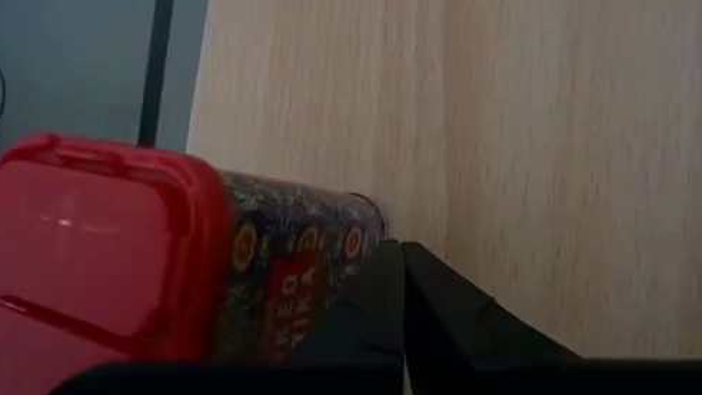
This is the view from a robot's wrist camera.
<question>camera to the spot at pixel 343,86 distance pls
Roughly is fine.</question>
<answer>5 in.</answer>
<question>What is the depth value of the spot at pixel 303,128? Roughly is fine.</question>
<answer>5 in.</answer>
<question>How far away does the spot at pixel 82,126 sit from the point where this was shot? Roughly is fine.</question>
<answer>59 in.</answer>
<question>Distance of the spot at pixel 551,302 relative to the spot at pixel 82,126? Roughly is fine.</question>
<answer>66 in.</answer>
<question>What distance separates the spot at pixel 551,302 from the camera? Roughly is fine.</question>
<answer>4 in.</answer>
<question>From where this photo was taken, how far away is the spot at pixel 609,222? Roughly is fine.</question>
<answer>4 in.</answer>
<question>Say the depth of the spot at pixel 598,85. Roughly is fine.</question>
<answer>4 in.</answer>
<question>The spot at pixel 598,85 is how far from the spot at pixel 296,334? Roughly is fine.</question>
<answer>3 in.</answer>
